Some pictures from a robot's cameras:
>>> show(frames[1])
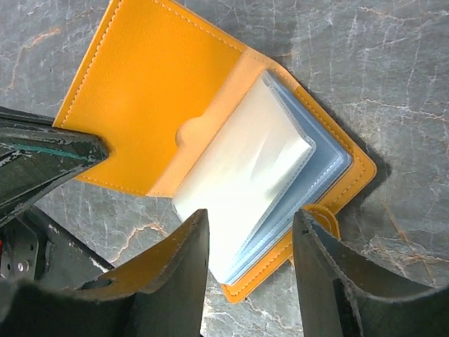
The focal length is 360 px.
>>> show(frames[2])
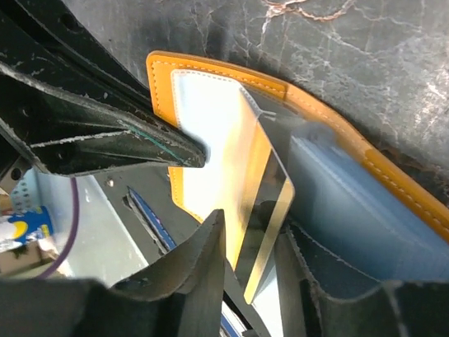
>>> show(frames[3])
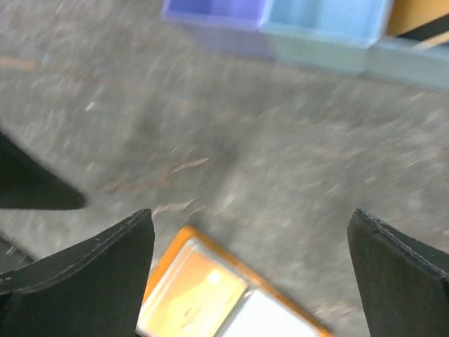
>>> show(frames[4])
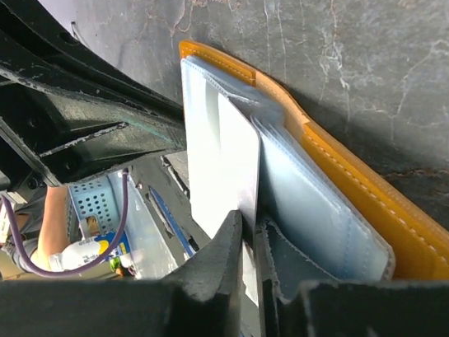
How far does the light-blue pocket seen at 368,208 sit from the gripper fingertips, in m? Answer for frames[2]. approximately 0.065 m
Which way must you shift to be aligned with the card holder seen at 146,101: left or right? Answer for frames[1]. left
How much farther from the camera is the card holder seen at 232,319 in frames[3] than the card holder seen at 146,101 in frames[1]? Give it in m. 0.133 m
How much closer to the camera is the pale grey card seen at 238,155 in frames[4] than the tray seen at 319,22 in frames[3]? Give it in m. 0.158 m
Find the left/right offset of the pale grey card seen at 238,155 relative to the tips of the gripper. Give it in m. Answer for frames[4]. 0.005 m to the left
